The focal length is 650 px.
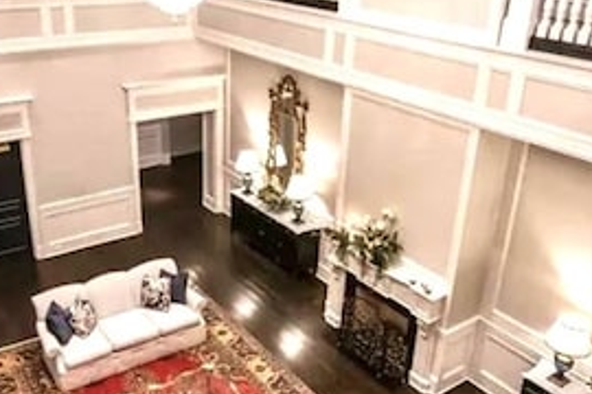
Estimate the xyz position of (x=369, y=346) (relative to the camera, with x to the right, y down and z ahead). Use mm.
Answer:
(740, 1549, 6837)

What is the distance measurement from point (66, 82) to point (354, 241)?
4181 mm

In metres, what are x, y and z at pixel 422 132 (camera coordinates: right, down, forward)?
(1.14, -0.60, 6.10)

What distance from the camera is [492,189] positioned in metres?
6.04

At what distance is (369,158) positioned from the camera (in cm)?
676

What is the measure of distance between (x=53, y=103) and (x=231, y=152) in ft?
9.22

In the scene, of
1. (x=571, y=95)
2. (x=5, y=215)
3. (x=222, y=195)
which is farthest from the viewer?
(x=222, y=195)

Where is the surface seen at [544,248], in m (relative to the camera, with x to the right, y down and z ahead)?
(2.21, 0.46, 6.04)

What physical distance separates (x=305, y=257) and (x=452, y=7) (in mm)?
3868

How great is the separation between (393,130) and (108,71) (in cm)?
402

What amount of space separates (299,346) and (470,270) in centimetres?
206

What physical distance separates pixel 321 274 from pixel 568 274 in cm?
318

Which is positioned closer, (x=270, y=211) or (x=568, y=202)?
(x=568, y=202)

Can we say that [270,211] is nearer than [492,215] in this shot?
No

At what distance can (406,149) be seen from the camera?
6307 millimetres

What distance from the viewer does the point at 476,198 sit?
5.95m

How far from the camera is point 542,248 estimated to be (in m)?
6.06

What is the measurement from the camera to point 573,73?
187 inches

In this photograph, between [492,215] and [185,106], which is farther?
[185,106]

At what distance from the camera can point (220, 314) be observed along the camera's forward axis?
7637 millimetres

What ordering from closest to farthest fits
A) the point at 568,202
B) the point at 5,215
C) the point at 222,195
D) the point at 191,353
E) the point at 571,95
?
the point at 571,95, the point at 568,202, the point at 191,353, the point at 5,215, the point at 222,195

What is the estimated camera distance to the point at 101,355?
6320 mm

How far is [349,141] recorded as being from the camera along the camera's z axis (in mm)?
6925
